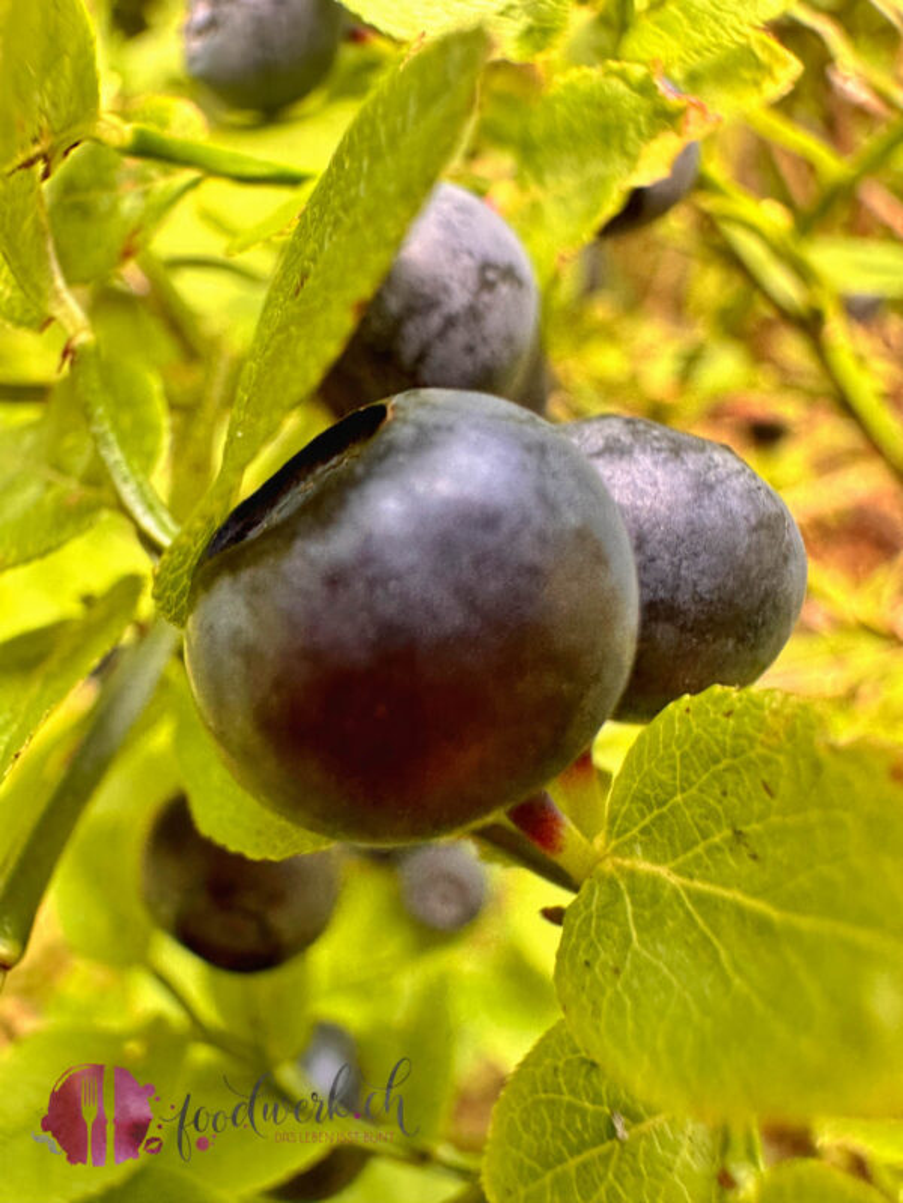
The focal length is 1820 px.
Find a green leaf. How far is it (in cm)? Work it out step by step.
Location: (336, 262)
Opposite edges: (160, 605), (458, 36)
Apparent size = √((458 − 160)² + (605 − 36)²) = 642 px
Physical size ≈ 1.2 cm
Depth = focal length × physical size ÷ apparent size = 1820 × 1.2 ÷ 642 = 3.4 cm
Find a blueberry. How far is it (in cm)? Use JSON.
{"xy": [416, 620], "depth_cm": 3.5}
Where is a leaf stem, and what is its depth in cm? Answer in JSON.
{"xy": [196, 155], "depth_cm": 4.9}
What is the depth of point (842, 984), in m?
0.034
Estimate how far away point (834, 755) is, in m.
0.036
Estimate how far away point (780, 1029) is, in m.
0.034
